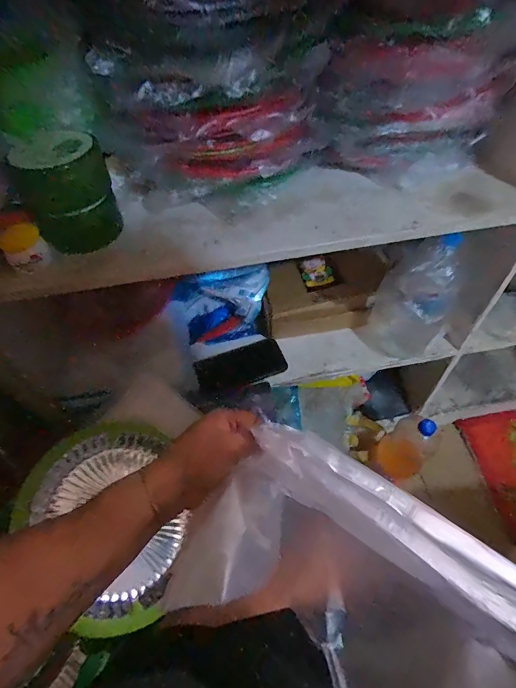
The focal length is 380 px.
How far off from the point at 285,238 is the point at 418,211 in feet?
0.589

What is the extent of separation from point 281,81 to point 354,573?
55.8cm

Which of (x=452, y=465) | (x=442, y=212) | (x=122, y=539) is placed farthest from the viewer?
(x=452, y=465)

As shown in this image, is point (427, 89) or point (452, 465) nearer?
point (427, 89)

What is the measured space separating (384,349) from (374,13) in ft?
1.636

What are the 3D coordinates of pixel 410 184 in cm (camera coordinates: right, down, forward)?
(20.7, -21.7, 51.3)

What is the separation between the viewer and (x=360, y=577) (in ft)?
1.352

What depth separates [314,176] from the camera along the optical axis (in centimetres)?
55.1

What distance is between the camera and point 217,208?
49.0 centimetres

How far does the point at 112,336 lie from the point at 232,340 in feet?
0.736

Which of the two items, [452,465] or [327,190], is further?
[452,465]

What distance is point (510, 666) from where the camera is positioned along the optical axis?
12.52 inches

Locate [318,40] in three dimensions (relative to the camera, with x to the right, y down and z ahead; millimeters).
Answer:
(65, -329, 409)

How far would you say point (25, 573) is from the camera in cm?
29.2

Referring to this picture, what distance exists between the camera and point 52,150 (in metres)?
0.435

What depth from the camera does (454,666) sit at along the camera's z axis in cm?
33.7

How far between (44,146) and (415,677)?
66.5 centimetres

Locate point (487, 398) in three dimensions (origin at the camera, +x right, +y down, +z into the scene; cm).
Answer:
(58.1, 13.7, 95.6)

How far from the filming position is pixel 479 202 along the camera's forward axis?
0.496 metres

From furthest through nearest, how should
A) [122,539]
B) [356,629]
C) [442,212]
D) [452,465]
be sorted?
[452,465] → [442,212] → [356,629] → [122,539]

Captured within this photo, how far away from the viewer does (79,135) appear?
42.1cm
